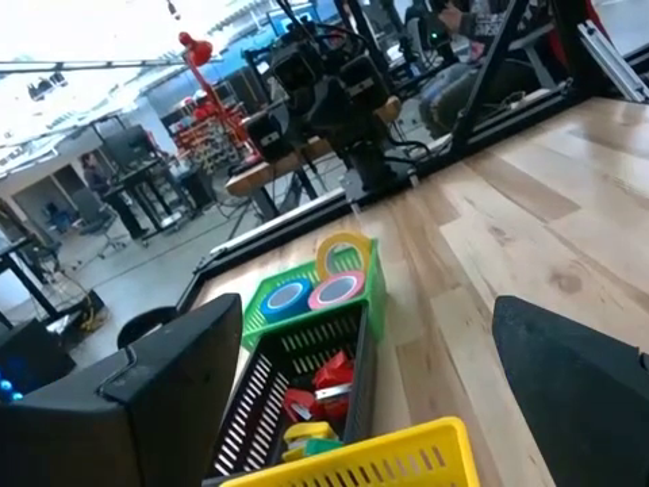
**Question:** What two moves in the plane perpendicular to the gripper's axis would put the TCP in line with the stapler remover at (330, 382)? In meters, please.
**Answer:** Left by 0.014 meters and down by 0.166 meters.

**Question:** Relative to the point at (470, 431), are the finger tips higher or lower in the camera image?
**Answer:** Higher.

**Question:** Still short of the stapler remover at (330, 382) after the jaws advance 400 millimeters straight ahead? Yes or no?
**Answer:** No.

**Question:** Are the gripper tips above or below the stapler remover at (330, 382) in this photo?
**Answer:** Above.

